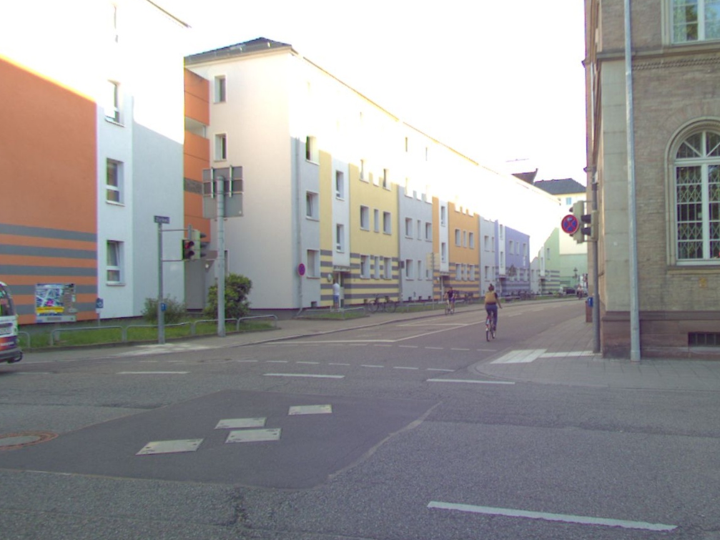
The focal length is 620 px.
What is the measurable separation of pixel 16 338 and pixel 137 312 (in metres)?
11.8

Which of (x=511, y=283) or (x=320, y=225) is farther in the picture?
(x=511, y=283)

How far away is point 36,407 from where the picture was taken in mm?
8773

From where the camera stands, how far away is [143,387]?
1039 centimetres

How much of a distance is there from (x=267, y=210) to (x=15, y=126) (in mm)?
11723

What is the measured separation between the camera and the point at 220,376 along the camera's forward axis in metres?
11.3

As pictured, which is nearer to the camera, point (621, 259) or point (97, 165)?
point (621, 259)

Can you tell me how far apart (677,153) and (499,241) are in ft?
160

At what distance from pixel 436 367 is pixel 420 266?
104ft

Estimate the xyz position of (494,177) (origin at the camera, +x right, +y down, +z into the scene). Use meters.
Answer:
(13.11, -8.73, 59.23)

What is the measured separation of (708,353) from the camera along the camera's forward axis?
11.1 meters

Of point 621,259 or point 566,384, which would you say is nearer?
point 566,384

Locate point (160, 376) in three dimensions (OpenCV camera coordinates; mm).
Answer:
(-3520, 1866, 11720)

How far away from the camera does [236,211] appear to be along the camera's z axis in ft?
67.5

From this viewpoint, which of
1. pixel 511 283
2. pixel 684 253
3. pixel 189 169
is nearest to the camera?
pixel 684 253

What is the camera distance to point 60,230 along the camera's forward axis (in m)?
21.0

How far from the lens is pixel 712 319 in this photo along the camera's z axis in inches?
437

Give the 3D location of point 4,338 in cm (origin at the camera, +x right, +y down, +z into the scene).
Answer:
(-638, 122, 1229)

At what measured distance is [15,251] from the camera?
64.0 ft

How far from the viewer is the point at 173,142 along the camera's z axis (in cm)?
2635

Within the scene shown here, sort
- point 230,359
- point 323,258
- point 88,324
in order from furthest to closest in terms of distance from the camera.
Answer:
point 323,258
point 88,324
point 230,359

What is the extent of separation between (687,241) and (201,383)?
9.37 metres

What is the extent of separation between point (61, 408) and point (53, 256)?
13583 millimetres
